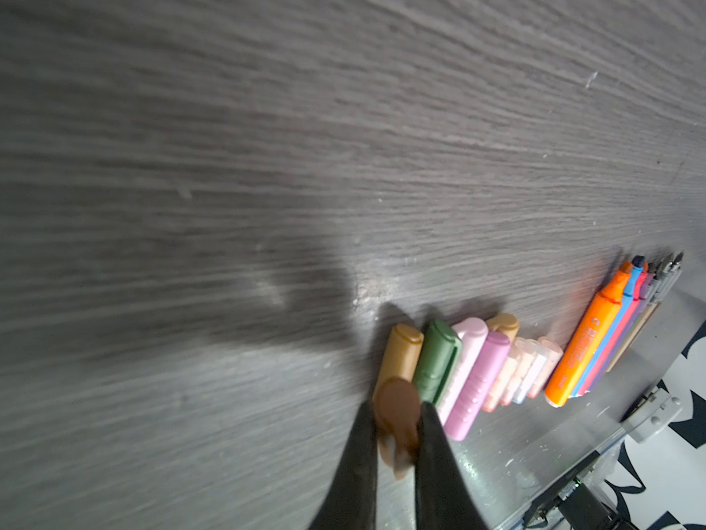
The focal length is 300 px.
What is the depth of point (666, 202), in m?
0.196
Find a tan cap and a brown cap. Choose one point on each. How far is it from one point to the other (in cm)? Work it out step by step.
Tan cap: pixel (402, 353), depth ≈ 10.9 cm
Brown cap: pixel (398, 403), depth ≈ 8.5 cm
Offset across the image ≈ 0.6 cm
Depth offset = 10.9 - 8.5 = 2.4 cm
Total distance = √(offset across the image² + depth offset²) = √(0.6² + 2.4²) = 2.5 cm
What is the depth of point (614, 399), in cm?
43.2
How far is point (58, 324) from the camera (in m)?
0.062
